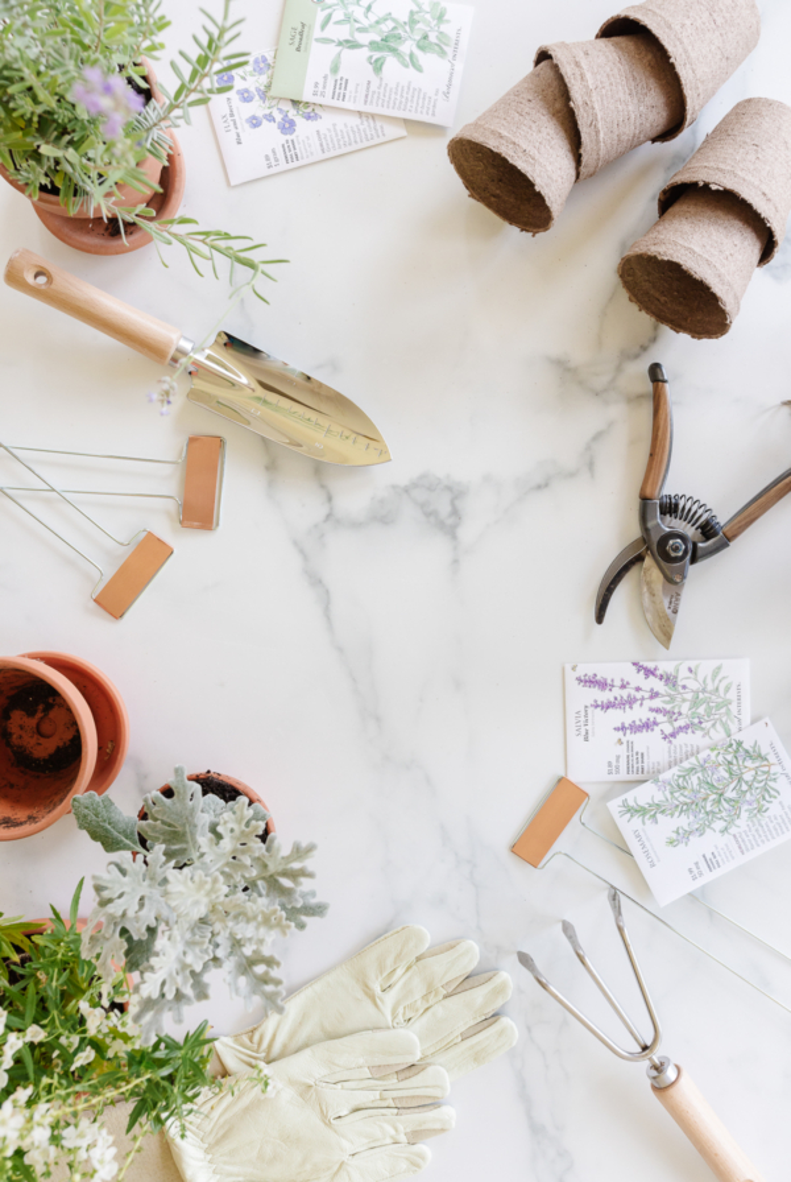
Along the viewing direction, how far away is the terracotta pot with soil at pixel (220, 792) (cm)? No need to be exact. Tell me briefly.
Close to 59 centimetres.
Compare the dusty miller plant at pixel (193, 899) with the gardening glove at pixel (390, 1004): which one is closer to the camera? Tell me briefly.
Pretty sure it's the dusty miller plant.
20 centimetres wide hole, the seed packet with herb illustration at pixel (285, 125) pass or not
Yes
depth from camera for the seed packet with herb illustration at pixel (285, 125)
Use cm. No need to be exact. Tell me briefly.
Maybe 61 centimetres.
